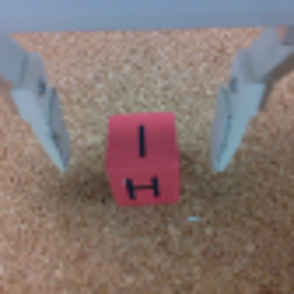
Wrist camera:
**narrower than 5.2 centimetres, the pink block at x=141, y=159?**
Yes.

